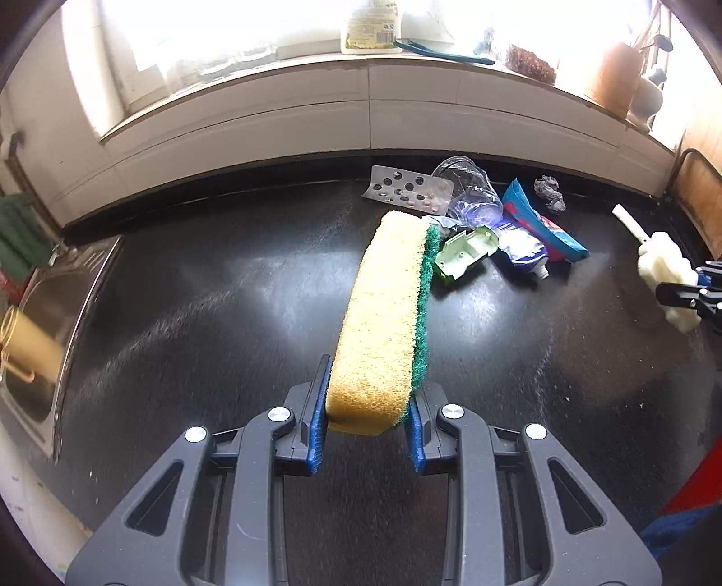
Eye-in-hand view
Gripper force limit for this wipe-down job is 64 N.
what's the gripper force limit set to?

64 N

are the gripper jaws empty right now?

No, they're holding something.

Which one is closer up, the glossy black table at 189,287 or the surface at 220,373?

The surface at 220,373.

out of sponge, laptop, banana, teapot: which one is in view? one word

Sponge

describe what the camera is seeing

A gripper holds a yellow and green sponge over a glossy black counter with bits of trash near the back wall and a sink off to the left.

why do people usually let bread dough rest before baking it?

Resting gives the yeast time to make gas so the dough rises and the bread turns out lighter.

